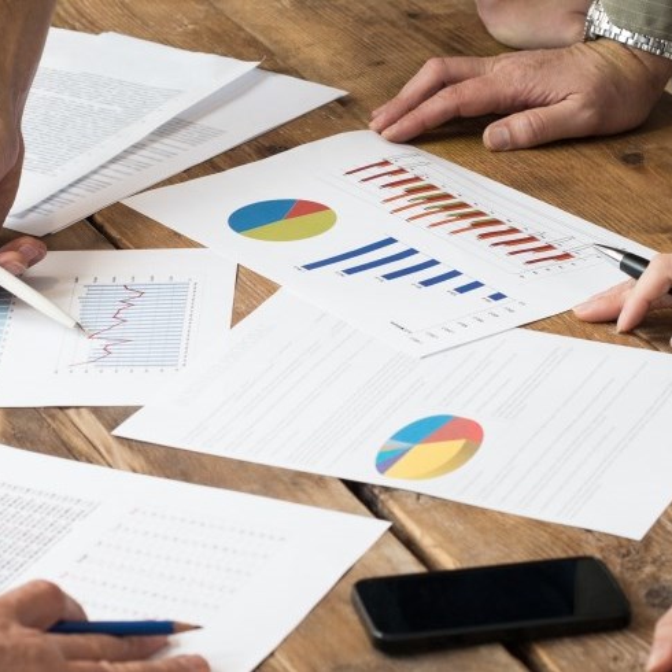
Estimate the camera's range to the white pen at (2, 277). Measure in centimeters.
Approximately 137.1cm.
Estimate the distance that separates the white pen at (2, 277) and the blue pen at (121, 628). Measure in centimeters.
Just about 32.6cm.
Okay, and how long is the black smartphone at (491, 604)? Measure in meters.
I'd guess 0.115m.
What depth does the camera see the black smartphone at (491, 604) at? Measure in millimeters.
Around 1113mm.
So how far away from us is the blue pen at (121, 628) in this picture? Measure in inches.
It's 43.2in away.
